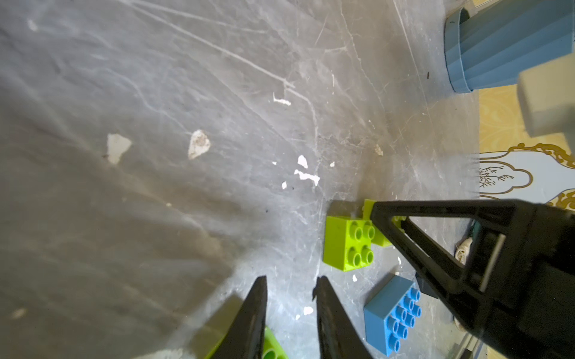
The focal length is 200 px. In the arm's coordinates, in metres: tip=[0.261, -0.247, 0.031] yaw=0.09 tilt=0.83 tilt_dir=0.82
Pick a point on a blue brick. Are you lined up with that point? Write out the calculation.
Blue brick: pixel (392, 312)
Going straight down, the gripper lands at: (261, 270)
Offset right in the image ≈ 0.118 m
Offset up in the image ≈ -0.056 m
Image right, in the arm's axes = (cos(yaw), sin(yaw)) = (cos(0.09), sin(0.09)) = (0.996, 0.090)
Image up, in the arm's axes = (-sin(yaw), cos(yaw)) = (-0.090, 0.996)
Move = offset right * image right + offset up * image up = 0.118 * (0.996, 0.090) + (-0.056) * (-0.090, 0.996) = (0.123, -0.045) m
Target = tip + move = (0.261, -0.247) + (0.123, -0.045) = (0.384, -0.292) m
Distance to move = sqrt(0.123^2 + (-0.045)^2) = 0.131 m
Lined up (within 0.02 m)? 0.131 >= 0.02, so no
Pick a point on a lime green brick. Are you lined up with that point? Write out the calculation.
Lime green brick: pixel (348, 255)
Going straight down, the gripper lands at: (261, 270)
Offset right in the image ≈ 0.057 m
Offset up in the image ≈ 0.001 m
Image right, in the arm's axes = (cos(yaw), sin(yaw)) = (cos(0.09), sin(0.09)) = (0.996, 0.090)
Image up, in the arm's axes = (-sin(yaw), cos(yaw)) = (-0.090, 0.996)
Move = offset right * image right + offset up * image up = 0.057 * (0.996, 0.090) + 0.001 * (-0.090, 0.996) = (0.057, 0.006) m
Target = tip + move = (0.261, -0.247) + (0.057, 0.006) = (0.318, -0.241) m
Distance to move = sqrt(0.057^2 + 0.006^2) = 0.057 m
Lined up (within 0.02 m)? 0.057 >= 0.02, so no
